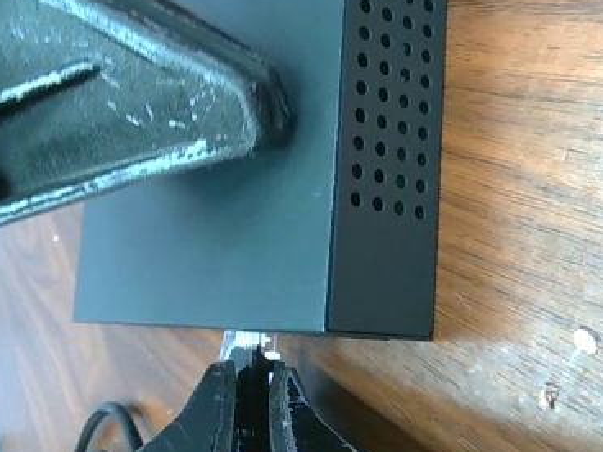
1. Distance of the surface at [53, 292] from the lens?
0.379 m
2. Depth to the surface at [430, 307], please.
0.120 m
3. Could you check which is nearer to the camera, the surface at [359, 423] or the surface at [190, 406]?
the surface at [190, 406]
4. How far is the surface at [43, 285] beyond the surface at [117, 149] as seen from the camera?
0.272 m
5. For this image, determine the depth of the surface at [13, 122].
0.139 m
